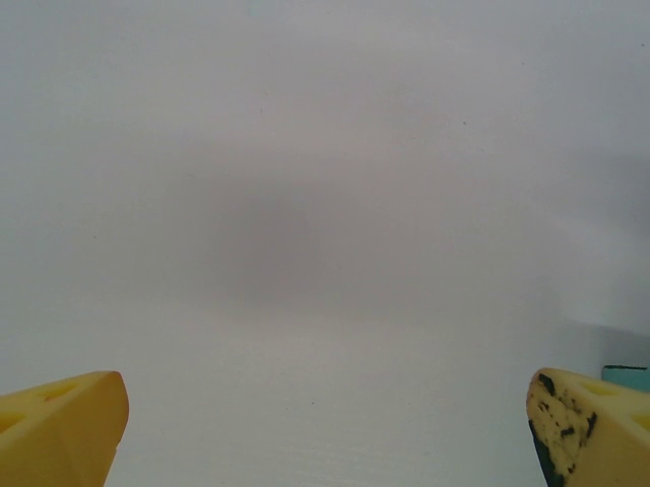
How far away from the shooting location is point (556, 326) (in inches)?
9.51

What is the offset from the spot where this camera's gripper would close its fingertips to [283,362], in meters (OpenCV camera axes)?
(-0.023, 0.031, 0.125)

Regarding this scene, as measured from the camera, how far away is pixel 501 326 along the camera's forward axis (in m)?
0.238

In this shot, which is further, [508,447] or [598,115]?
[598,115]

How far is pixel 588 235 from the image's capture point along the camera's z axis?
265 millimetres

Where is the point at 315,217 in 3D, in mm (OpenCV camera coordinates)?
(-4, -16, 249)

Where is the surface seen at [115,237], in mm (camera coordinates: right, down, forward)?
(-120, -3, 231)

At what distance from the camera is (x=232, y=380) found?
0.211m

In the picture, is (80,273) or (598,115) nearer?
(80,273)

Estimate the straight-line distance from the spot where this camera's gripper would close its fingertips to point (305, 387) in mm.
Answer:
129

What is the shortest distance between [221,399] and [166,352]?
1.54 inches

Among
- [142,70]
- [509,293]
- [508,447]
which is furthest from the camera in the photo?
[142,70]

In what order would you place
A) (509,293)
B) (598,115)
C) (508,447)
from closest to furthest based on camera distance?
1. (508,447)
2. (509,293)
3. (598,115)

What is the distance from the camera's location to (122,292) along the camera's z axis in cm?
22.1

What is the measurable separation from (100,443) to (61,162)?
0.214m

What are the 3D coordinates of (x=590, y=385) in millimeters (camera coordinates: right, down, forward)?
(55, 29, 80)

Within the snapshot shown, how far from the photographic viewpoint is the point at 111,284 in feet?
0.727

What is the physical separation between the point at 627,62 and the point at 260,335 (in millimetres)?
364

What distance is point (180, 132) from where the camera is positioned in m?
0.259

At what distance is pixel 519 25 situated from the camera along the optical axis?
0.326m

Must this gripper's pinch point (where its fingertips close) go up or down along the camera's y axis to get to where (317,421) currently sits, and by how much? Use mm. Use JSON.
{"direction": "down", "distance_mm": 59}

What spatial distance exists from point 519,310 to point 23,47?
369 millimetres

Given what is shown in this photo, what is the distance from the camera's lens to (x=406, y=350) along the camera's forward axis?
227 millimetres

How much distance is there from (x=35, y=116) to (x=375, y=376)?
0.871ft

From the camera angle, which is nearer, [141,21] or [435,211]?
[435,211]

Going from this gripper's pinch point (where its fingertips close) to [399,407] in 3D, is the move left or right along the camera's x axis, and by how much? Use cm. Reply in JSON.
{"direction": "right", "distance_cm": 4.1}

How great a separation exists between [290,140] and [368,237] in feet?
0.275
